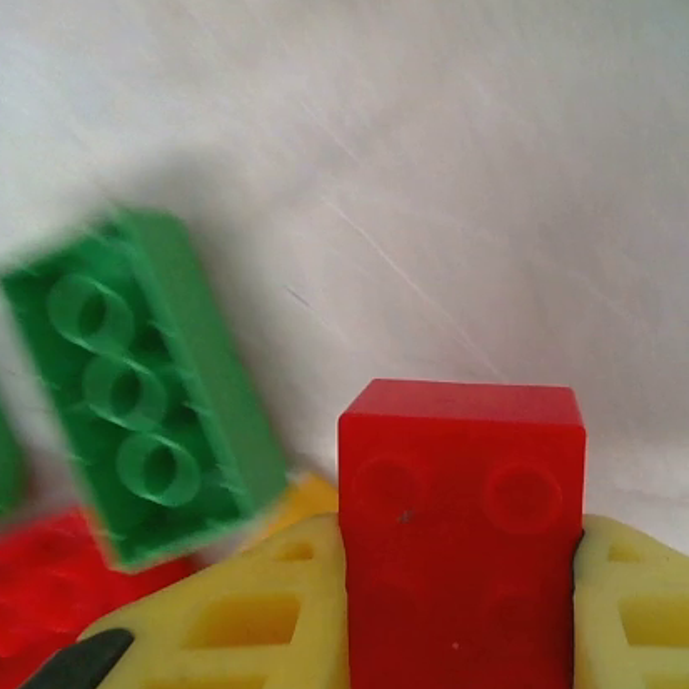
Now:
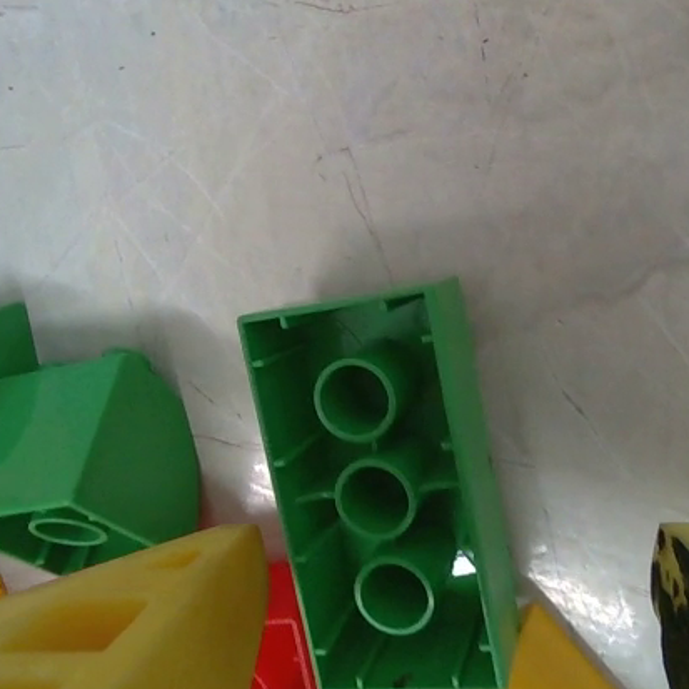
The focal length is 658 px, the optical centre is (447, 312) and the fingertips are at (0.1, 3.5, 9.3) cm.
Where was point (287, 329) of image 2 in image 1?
[40, 277]
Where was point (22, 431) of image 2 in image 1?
out of view
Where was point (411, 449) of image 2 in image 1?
[156, 350]
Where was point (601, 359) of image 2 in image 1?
[304, 251]
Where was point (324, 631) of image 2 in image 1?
[121, 520]
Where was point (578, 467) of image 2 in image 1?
[310, 346]
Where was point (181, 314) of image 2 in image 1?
out of view
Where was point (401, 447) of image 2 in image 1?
[148, 351]
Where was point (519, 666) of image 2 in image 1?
[286, 512]
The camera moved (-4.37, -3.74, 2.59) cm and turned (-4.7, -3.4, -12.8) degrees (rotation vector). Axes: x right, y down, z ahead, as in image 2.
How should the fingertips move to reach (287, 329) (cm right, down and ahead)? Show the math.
In image 1: (40, 277)
Lens distortion: small
Without the rotation = (40, 277) rotated by (4.7, 3.4, 12.8) degrees = (110, 141)
Parallax in y = 141 - 329 = -188 px
Pixels from centre = 141 - 312 = -171 px
Depth = (focal length · move down - pixels from centre · move ahead) / parallax = (658 · (-3.74) - (-171) · 2.59) / (-188) = (-2460.92 - (-442.89)) / (-188) = -2018.03 / (-188) = 10.7 cm
Right of the camera = (x - centre x) · depth / focal length = (287 - 447) · 10.7 / 658 = -2.6 cm
Down from the camera = (y - centre y) · depth / focal length = (329 - 312) · 10.7 / 658 = 0.3 cm
From the fingertips = (right, down, depth) - fingertips = (-2.6, 0.3, 10.7) - (0.1, 3.5, 9.3) = (-2.7, -3.2, 1.4) cm
Between the fingers? no
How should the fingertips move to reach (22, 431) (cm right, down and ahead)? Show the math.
In image 1: out of view, so can't triangulate
Depth ≈ 11.4 cm
Right of the camera = (x - centre x) · depth / focal length = (22 - 447) · 11.4 / 658 = -7.4 cm
Down from the camera = (y - centre y) · depth / focal length = (431 - 312) · 11.4 / 658 = 2.1 cm
From the fingertips = (right, down, depth) - fingertips = (-7.4, 2.1, 11.4) - (0.1, 3.5, 9.3) = (-7.5, -1.4, 2.1) cm
Between the fingers? no
